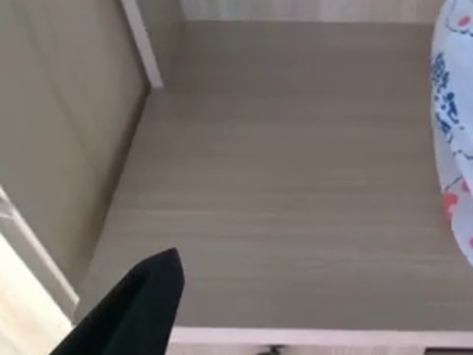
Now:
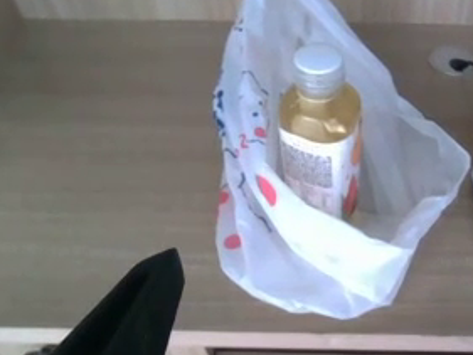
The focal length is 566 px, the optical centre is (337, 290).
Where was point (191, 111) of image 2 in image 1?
[379, 113]
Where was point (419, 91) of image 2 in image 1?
out of view
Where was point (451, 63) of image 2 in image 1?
out of view
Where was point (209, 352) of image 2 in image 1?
[425, 352]
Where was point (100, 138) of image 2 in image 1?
[293, 139]
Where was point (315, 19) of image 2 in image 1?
out of view
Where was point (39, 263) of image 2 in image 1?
[268, 263]
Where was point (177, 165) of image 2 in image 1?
[378, 166]
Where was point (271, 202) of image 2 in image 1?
out of view
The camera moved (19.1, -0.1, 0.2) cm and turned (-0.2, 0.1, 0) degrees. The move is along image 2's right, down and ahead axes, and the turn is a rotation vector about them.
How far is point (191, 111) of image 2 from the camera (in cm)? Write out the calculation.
In image 1: (379, 113)
Lens distortion: small
Without the rotation = (379, 113) rotated by (0.2, -0.1, 0) degrees = (378, 111)
Shift in x = 378 - 191 = 187 px
Pixels from centre = 378 - 337 = 41 px
Depth = (focal length * move right - pixels from centre * move ahead) / shift = (566 * 19.1 - 41 * 0.2) / 187 = (10810.6 - 8.2) / 187 = 10802.4 / 187 = 57.8 cm
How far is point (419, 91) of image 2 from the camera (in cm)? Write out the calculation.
In image 1: out of view, so can't triangulate
Depth ≈ 59.9 cm
